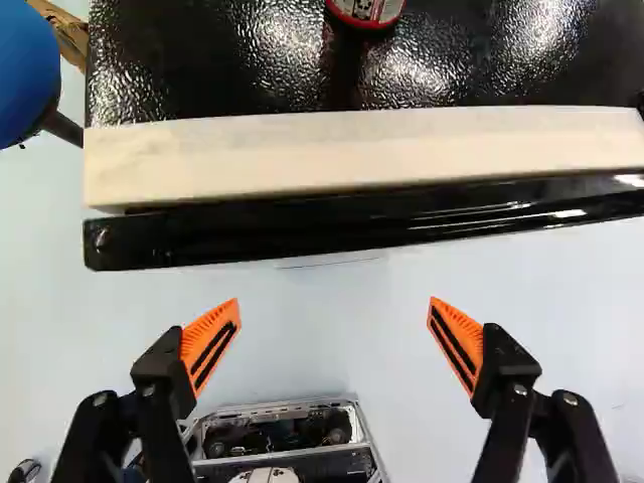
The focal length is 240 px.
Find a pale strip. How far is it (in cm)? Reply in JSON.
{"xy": [213, 158], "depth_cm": 14.9}
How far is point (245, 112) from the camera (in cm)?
15.8
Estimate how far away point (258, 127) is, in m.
0.153
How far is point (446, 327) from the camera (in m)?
0.153
